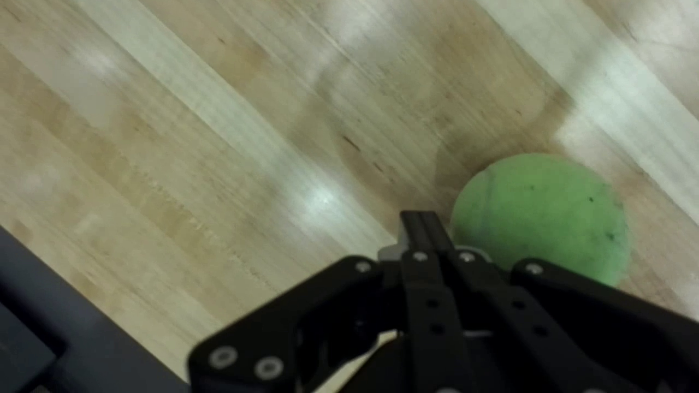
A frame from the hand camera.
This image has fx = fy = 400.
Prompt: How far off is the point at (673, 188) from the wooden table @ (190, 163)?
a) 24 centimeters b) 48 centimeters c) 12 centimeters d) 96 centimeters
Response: a)

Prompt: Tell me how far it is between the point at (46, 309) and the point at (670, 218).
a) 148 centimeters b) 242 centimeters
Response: b)

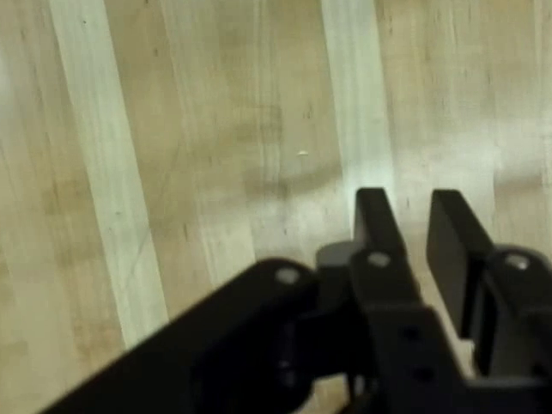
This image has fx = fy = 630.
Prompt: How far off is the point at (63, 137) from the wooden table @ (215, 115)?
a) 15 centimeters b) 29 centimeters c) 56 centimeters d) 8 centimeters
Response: d)

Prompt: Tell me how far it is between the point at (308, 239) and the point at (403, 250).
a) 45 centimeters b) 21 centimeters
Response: b)

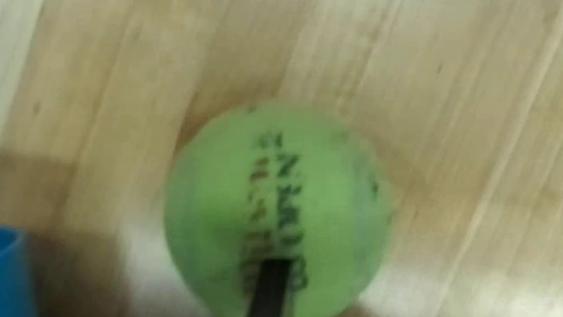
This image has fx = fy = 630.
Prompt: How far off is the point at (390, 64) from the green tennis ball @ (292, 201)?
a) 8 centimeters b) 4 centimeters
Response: a)

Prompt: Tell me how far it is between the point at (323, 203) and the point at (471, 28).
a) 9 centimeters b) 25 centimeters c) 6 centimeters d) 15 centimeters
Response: a)

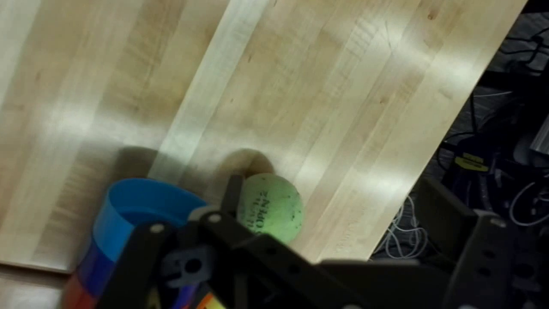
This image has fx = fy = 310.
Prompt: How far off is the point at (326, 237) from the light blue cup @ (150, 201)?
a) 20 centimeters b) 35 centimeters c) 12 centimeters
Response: a)

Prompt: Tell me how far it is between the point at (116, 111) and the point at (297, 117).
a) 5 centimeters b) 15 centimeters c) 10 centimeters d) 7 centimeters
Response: b)

